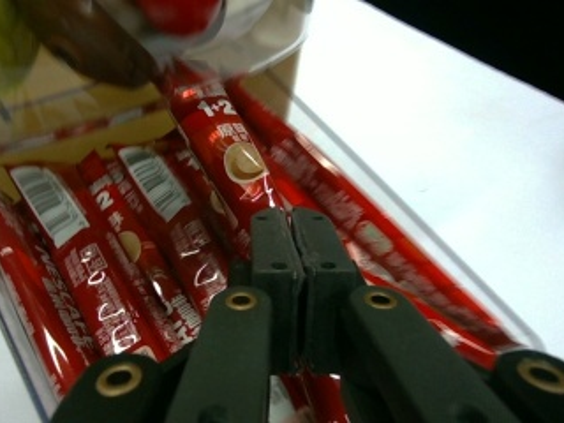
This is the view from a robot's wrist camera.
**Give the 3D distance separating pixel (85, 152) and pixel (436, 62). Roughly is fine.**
34 centimeters.

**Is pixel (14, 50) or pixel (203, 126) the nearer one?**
Pixel (14, 50).

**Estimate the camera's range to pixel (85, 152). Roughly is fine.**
14 centimeters.

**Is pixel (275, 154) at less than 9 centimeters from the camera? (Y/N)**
N.

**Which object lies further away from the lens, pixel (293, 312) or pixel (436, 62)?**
Pixel (436, 62).

